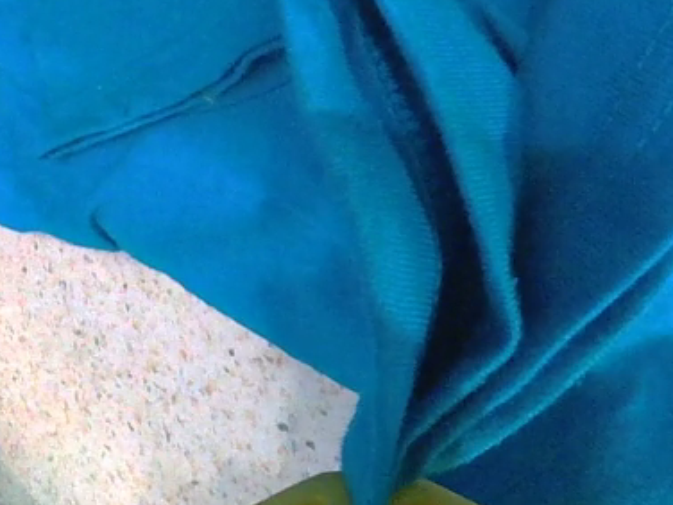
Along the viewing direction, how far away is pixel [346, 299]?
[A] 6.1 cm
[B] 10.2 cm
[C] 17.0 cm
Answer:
C
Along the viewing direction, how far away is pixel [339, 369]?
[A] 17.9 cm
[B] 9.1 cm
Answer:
A
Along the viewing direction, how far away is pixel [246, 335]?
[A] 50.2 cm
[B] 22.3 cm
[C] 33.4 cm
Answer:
B
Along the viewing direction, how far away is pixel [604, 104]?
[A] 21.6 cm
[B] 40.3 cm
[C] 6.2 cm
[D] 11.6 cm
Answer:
D
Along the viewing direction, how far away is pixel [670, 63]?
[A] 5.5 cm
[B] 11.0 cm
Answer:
B
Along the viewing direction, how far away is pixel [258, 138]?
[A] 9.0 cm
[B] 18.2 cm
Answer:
B
